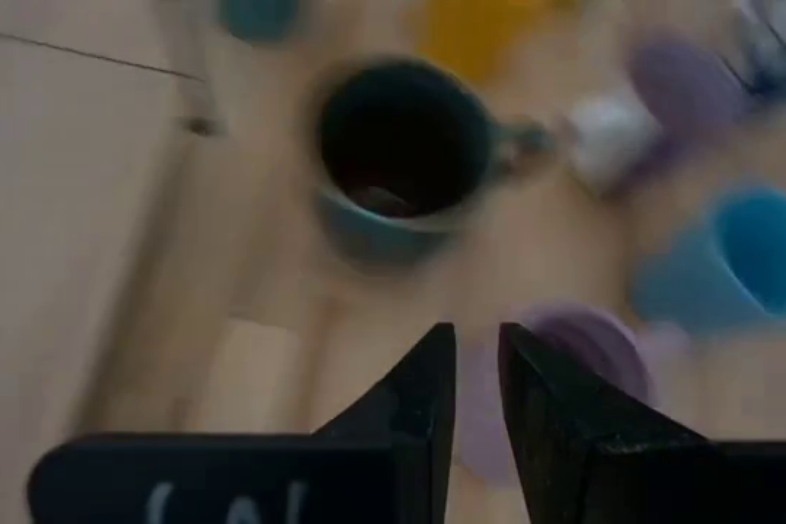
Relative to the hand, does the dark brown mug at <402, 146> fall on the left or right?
Left.
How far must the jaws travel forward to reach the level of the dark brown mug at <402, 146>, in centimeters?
19.9 centimeters from the fingertips.
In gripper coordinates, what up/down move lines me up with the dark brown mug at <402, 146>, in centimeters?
Go 2.7 centimeters up.
